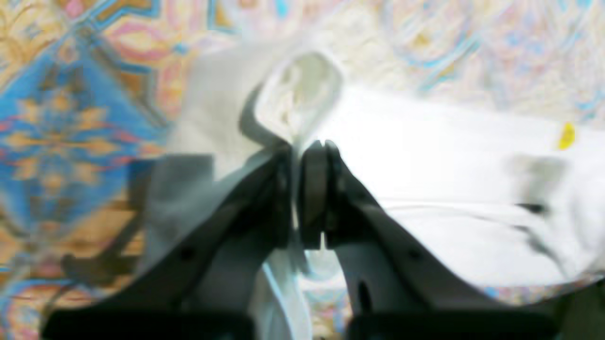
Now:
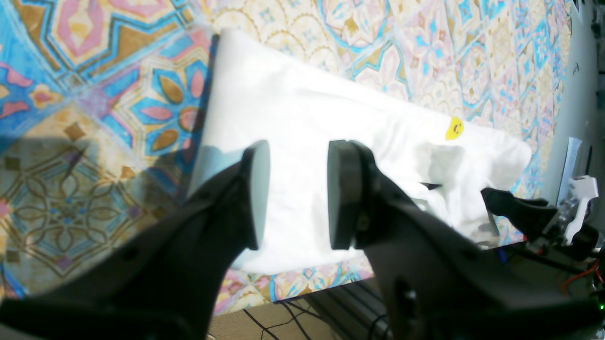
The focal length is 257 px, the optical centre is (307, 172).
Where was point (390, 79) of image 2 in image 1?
[470, 89]
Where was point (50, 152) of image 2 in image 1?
[155, 195]
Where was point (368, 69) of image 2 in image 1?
[442, 84]
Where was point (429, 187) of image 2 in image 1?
[531, 209]
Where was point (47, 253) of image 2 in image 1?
hidden
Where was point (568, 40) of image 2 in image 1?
out of view
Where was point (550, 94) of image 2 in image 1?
out of view
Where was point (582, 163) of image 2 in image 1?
out of view
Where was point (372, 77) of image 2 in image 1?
[449, 91]
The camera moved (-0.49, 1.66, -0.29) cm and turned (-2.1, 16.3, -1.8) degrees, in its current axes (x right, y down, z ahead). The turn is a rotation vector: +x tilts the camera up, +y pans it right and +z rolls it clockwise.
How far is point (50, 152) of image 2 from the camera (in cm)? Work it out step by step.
Match in image 1: (155, 195)
Lens distortion: small
With the camera's turn undone = (155, 195) rotated by (2.1, -16.3, 1.8) degrees = (32, 183)
Disparity in y = 183 - 152 = 31 px
Pixels from centre = 183 - 172 = 11 px
Depth = (focal length · move down - pixels from centre · move ahead) / disparity = (257 · 1.66 - 11 · (-0.29)) / 31 = (426.62 - (-3.19)) / 31 = 429.81 / 31 = 13.9 cm
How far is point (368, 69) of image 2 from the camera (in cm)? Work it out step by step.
Match in image 1: (442, 84)
Lens distortion: small
With the camera's turn undone = (442, 84) rotated by (2.1, -16.3, 1.8) degrees = (362, 85)
Disparity in y = 85 - 69 = 16 px
Pixels from centre = 85 - 172 = -87 px
Depth = (focal length · move down - pixels from centre · move ahead) / disparity = (257 · 1.66 - (-87) · (-0.29)) / 16 = (426.62 - 25.23) / 16 = 401.39 / 16 = 25.1 cm
